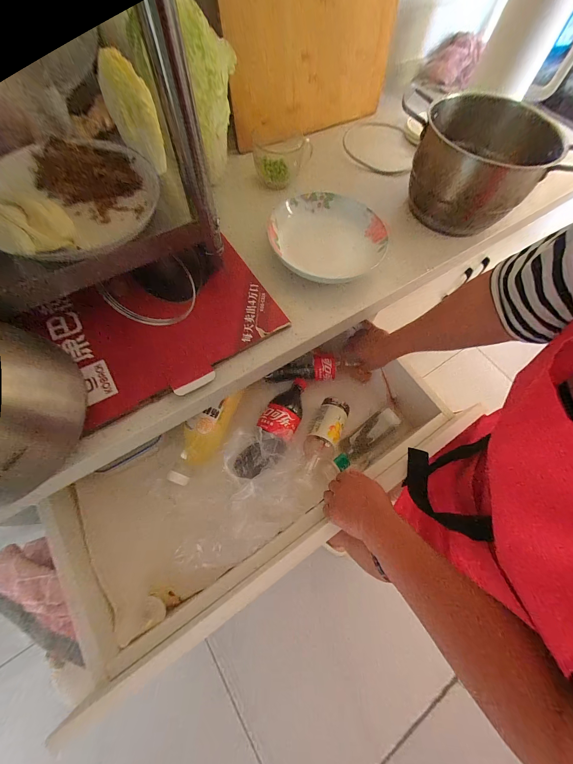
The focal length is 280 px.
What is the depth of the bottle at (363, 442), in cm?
58.8
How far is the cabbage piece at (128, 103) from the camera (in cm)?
34.9
